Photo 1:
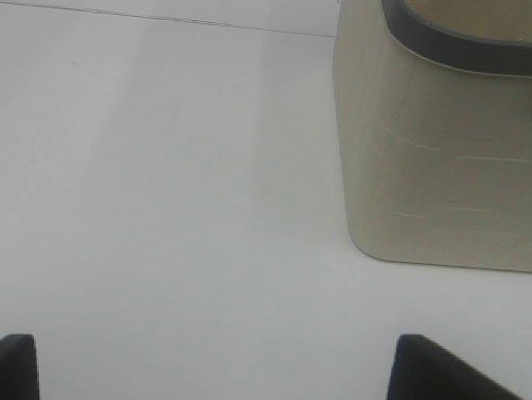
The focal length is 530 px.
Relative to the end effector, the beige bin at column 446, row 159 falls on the right.
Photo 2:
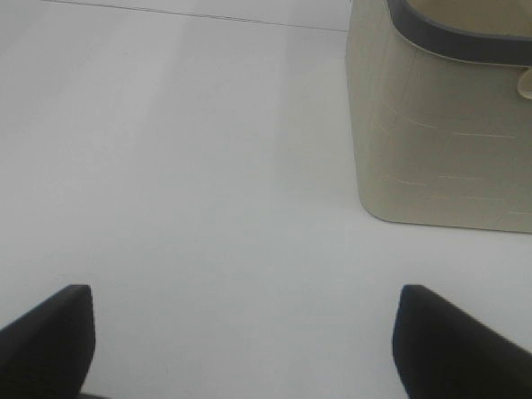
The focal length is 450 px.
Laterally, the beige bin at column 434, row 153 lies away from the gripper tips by 6 inches right.
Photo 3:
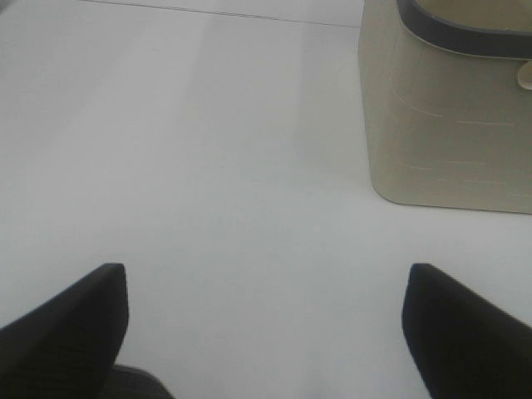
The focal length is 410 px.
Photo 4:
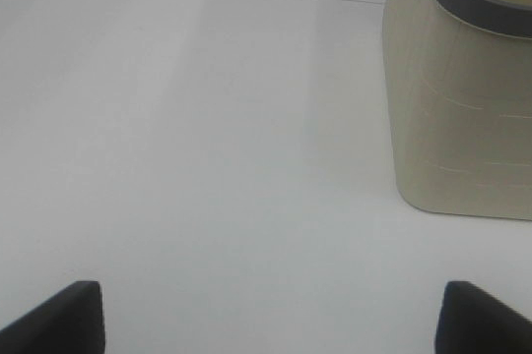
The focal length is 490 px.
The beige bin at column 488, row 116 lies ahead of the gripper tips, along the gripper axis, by 9 inches.
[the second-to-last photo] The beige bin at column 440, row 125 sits 14 inches from the camera.
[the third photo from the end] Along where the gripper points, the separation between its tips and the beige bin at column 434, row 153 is 10 inches.
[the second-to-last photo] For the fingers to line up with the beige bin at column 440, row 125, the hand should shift 6 inches right.
